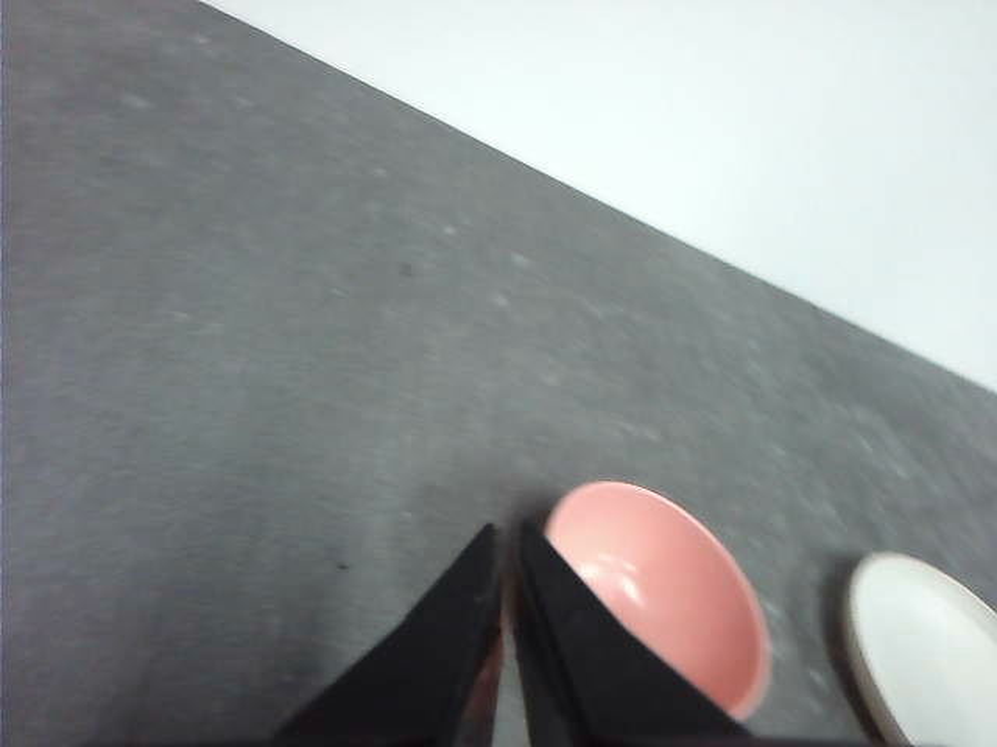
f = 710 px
To be level with the bowl at pixel (x=656, y=567), the gripper must still advance 21.1 cm.
To bring the jaws onto the bowl at pixel (x=656, y=567) vertically in the wrist view, the gripper should travel 15.6 cm down.
To grasp the bowl at pixel (x=656, y=567), the jaws have to slide right.
